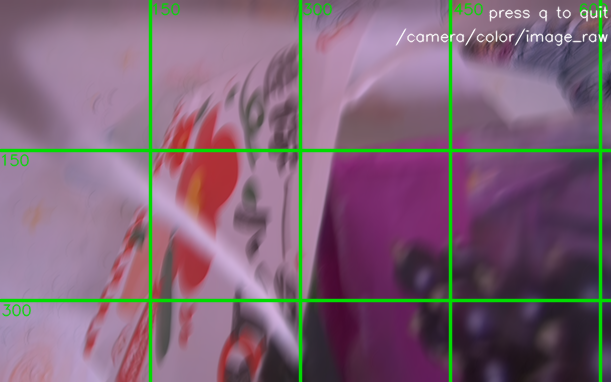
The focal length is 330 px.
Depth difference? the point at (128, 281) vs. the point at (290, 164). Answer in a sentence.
The point at (128, 281) is more remote from the camera than the point at (290, 164) by 11.3 centimeters.
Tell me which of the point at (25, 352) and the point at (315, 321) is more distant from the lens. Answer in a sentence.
From the camera's viewpoint, the farther of the point at (25, 352) and the point at (315, 321) is the point at (25, 352).
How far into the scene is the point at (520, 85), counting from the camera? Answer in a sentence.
In this image, the depth of the point at (520, 85) is roughly 70.5 centimeters.
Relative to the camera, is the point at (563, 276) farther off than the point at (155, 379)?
nope
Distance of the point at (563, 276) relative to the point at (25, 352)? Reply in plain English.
Straight-line distance, the point at (25, 352) to the point at (563, 276): 39.5 centimeters.
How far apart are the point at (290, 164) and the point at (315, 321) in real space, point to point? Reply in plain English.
Straight-line distance, the point at (290, 164) to the point at (315, 321): 4.3 centimeters.
